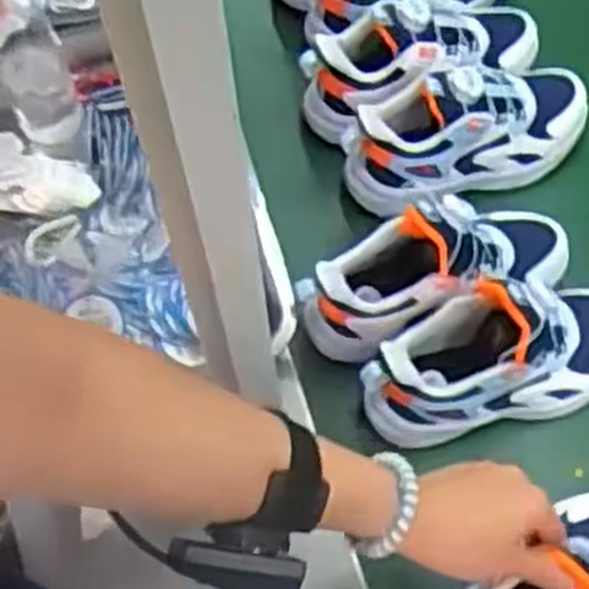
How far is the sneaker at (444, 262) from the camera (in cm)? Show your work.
Edge pixels: (301, 324), (556, 221)
Real span across the line of sight ≈ 21.3 cm
Span in the image = √((556 − 301)² + (324 − 221)²) = 275 px
Focal length ≈ 940 px
Depth = focal length × real span / span in the image = 940 × 21.3 / 275 = 72.8 cm
